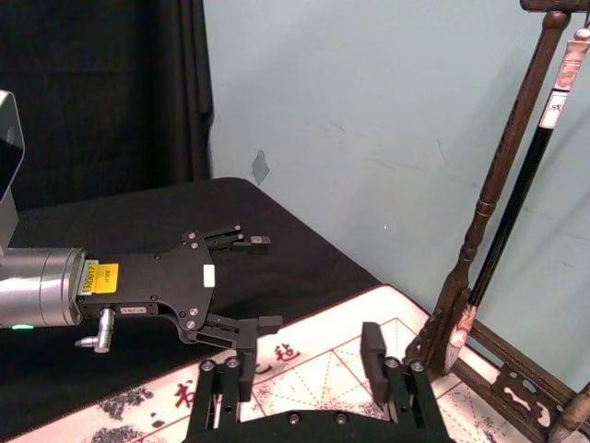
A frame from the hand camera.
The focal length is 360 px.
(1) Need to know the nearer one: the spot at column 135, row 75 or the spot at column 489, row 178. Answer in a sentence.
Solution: Between the spot at column 135, row 75 and the spot at column 489, row 178, the one closer to the camera is the spot at column 489, row 178.
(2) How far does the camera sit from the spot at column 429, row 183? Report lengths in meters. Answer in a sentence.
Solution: The spot at column 429, row 183 lies at roughly 0.415 m from the camera.
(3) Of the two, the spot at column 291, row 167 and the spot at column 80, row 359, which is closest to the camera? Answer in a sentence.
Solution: In the depth comparison of the spot at column 291, row 167 and the spot at column 80, row 359, the closer one is the spot at column 80, row 359.
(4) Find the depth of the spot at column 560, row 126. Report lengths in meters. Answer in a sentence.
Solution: The z-distance from the camera to the spot at column 560, row 126 is 0.298 m.
